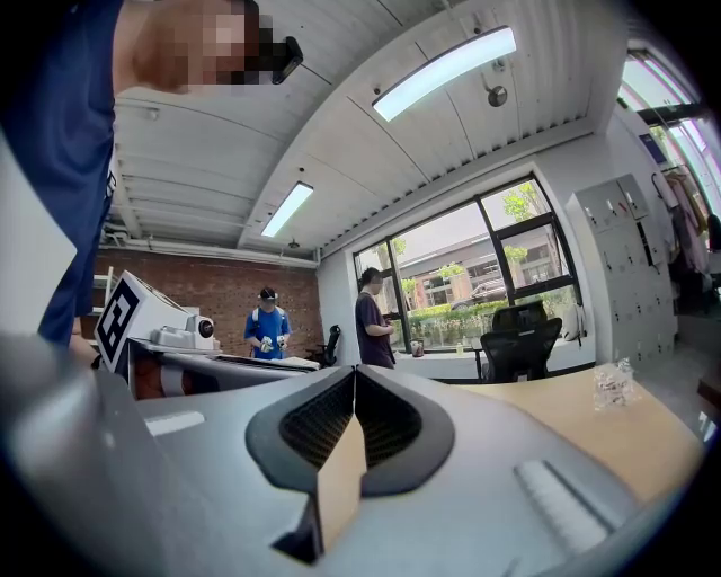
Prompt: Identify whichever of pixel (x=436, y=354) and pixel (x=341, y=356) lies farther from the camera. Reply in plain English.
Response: Probably pixel (x=341, y=356).

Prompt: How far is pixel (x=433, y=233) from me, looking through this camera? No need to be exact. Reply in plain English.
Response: It's about 2.6 m away.

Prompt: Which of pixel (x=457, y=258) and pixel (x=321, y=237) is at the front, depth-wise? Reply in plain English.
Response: Pixel (x=457, y=258) is closest.

